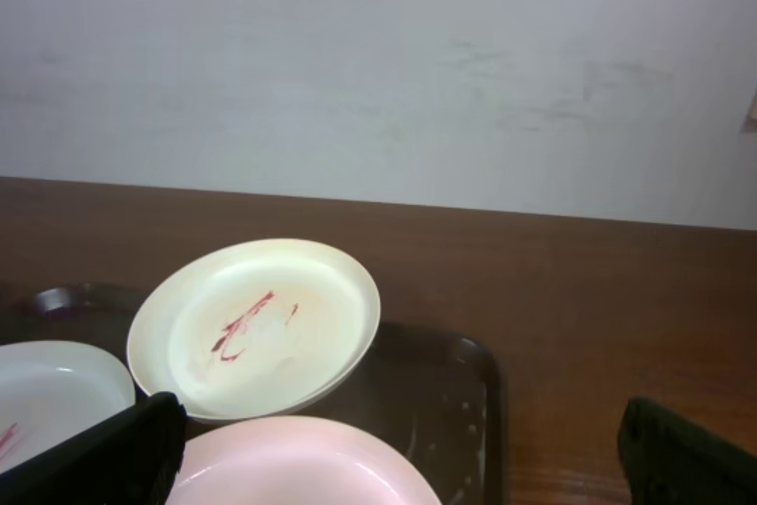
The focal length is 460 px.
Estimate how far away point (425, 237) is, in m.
0.548
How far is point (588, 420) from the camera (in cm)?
31.1
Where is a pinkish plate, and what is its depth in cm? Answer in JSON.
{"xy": [307, 463], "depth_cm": 26.2}
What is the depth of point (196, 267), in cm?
39.6
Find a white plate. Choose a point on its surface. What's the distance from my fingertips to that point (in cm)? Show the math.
Where the fingertips would meet: pixel (398, 418), depth ≈ 9.5 cm
White plate: pixel (257, 326), depth ≈ 36.5 cm
Ahead = object depth - fingertip depth = 36.5 - 9.5 = 27.0 cm
Right of the fingertips ≈ -11.4 cm
Down from the fingertips ≈ 2.6 cm
Straight-line distance = sqrt(ahead^2 + right^2 + down^2) = sqrt(27.0^2 + (-11.4)^2 + 2.6^2) = 29.4 cm
